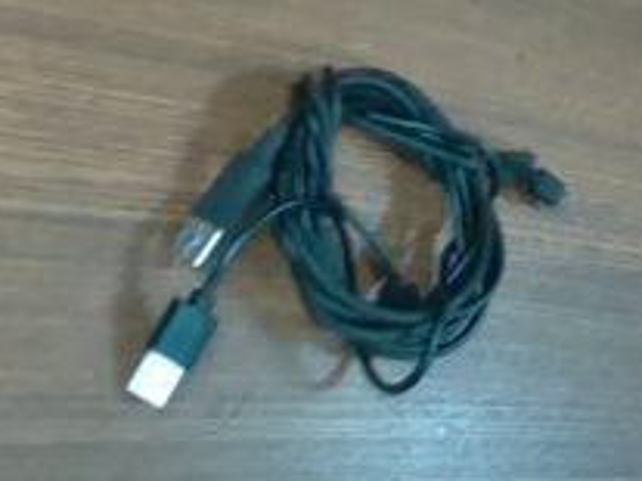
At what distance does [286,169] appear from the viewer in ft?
1.033

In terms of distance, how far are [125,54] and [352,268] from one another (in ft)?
0.324

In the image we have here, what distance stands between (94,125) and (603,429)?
22.9 centimetres

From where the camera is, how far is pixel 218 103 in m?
0.325

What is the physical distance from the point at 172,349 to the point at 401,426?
9.5 centimetres

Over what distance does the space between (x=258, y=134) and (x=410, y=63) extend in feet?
0.244

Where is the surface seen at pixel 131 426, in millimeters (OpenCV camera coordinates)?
(-55, 53, 294)

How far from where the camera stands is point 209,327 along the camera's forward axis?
0.966 ft

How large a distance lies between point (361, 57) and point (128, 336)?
13.3 cm

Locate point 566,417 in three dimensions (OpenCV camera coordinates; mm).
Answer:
(92, 66, 389)

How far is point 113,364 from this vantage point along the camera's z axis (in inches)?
11.54

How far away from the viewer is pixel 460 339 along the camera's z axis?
344 mm

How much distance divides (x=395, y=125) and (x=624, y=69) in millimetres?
145

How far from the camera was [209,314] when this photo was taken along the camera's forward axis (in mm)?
294

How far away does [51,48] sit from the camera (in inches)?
11.64

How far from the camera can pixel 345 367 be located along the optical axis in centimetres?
33.7

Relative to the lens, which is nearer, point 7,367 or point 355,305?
point 7,367

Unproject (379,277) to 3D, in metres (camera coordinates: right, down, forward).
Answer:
(0.020, 0.012, 0.348)

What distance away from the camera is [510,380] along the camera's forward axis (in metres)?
0.376
